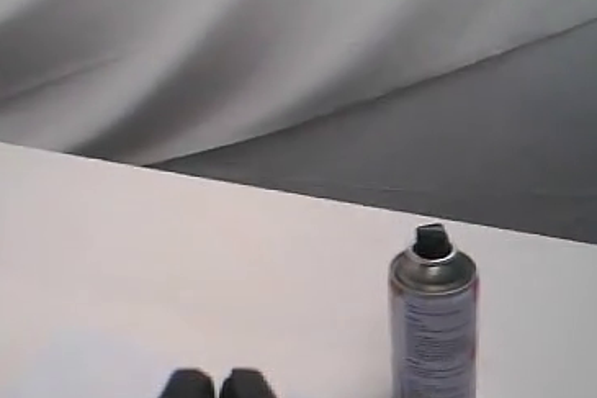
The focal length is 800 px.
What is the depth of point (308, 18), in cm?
106.4
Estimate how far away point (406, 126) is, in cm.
111.1
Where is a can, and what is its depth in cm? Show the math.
Location: (432, 277)
Endpoints: (391, 329), (476, 329)
Size in pixels = 476 - 391 = 85 px
Real size ≈ 5.6 cm
Depth = focal length * real size / size in pixels = 800 * 5.6 / 85 = 52.7 cm
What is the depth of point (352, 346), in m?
0.691
